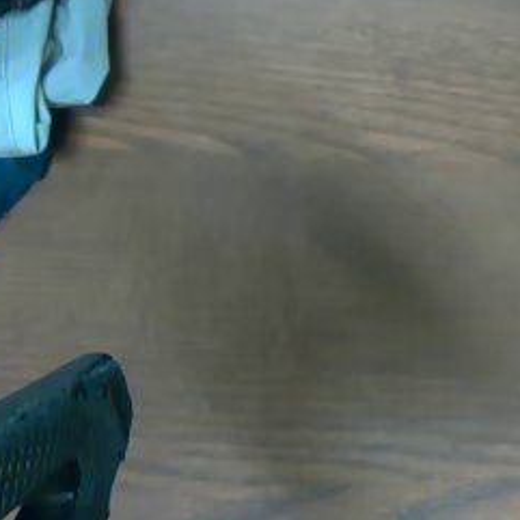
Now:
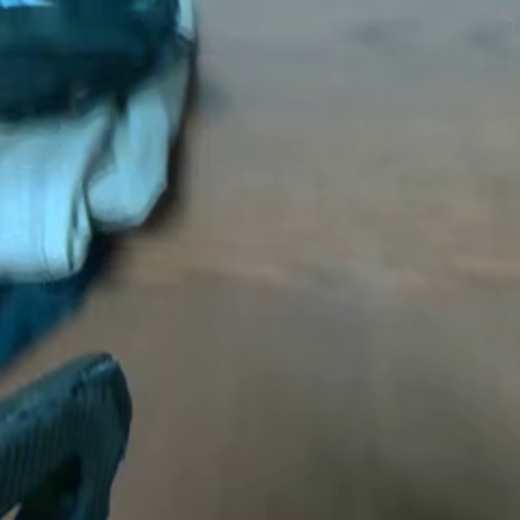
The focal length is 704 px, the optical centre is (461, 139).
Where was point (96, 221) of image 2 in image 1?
[52, 104]
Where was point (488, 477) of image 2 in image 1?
[376, 311]
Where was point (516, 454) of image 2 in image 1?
[398, 294]
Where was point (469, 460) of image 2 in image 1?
[363, 298]
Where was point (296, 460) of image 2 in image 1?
[234, 298]
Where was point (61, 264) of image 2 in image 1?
[31, 148]
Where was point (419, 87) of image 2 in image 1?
out of view
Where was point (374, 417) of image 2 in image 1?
[292, 266]
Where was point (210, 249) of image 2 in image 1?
[152, 120]
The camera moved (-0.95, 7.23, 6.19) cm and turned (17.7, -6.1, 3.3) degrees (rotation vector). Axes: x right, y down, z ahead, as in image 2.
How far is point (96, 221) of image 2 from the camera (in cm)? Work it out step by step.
Match in image 1: (52, 104)
Lens distortion: small
Without the rotation = (52, 104) rotated by (-17.7, 6.1, -3.3) degrees = (139, 343)
Parallax in y = 343 − 221 = 122 px
Pixels from centre = 343 − 139 = 204 px
Depth = (focal length × move down − pixels from centre × move ahead) / parallax = (704 × 7.23 − 204 × 6.19) / 122 = (5089.92 − 1262.76) / 122 = 3827.16 / 122 = 31.4 cm
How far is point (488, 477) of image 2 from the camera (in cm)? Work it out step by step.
Match in image 1: (376, 311)
Lens distortion: small
Without the rotation = (376, 311) rotated by (-17.7, 6.1, -3.3) degrees = (464, 570)
Parallax in y = 570 − 477 = 93 px
Pixels from centre = 570 − 139 = 431 px
Depth = (focal length × move down − pixels from centre × move ahead) / parallax = (704 × 7.23 − 431 × 6.19) / 93 = (5089.92 − 2667.89) / 93 = 2422.03 / 93 = 26.0 cm
